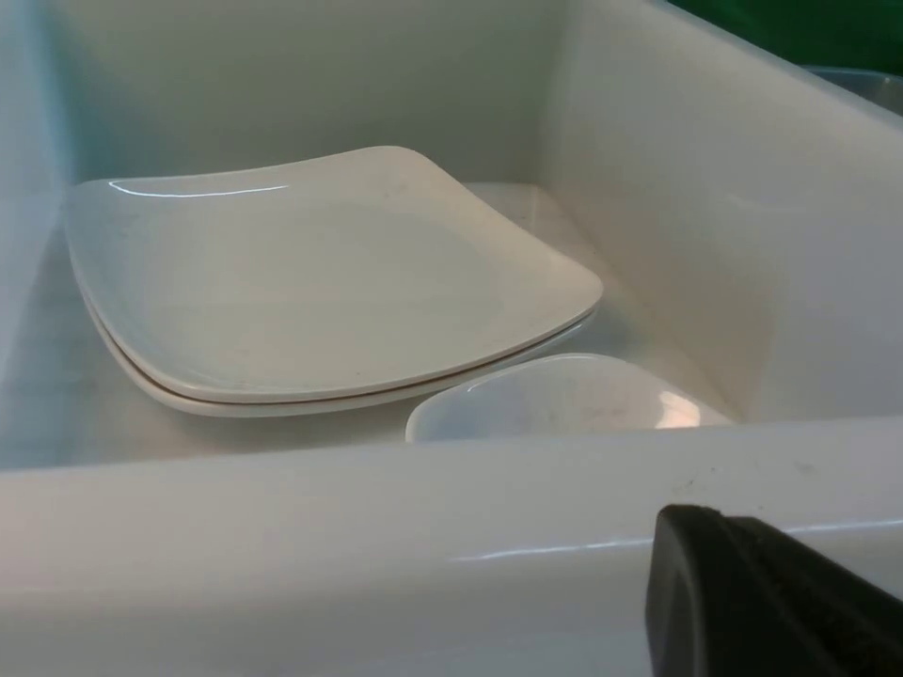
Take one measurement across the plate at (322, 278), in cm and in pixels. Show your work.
Physical size: about 25.2 cm
Edge pixels: (93, 304), (553, 249)
Size in pixels = sqrt((553 - 93)^2 + (304 - 249)^2) = 463 px
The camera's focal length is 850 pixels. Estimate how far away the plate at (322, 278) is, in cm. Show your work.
Depth = focal length * physical size / size in pixels = 850 * 25.2 / 463 = 46.3 cm
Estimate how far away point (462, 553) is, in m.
0.144
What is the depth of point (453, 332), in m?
0.427
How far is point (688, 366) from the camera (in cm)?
42.5
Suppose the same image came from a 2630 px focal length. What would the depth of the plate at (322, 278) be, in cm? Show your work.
Depth = focal length * physical size / size in pixels = 2630 * 25.2 / 463 = 143.1 cm
